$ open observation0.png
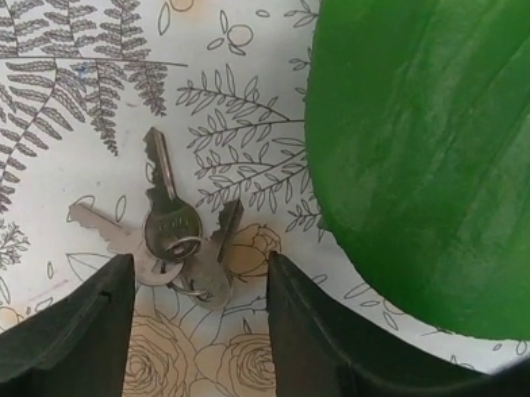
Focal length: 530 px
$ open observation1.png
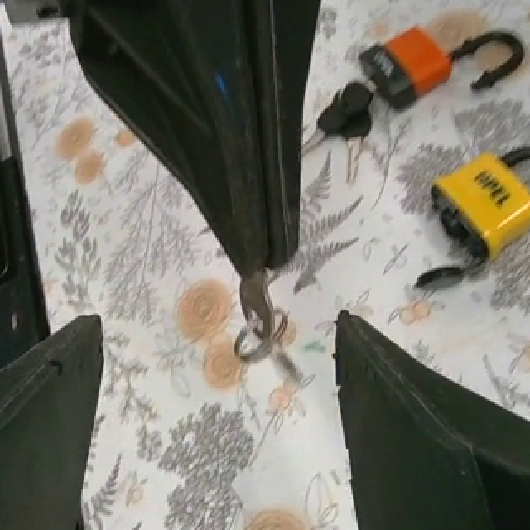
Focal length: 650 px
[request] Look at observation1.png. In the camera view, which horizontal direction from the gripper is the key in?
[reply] Right.
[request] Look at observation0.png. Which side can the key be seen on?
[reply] Left.
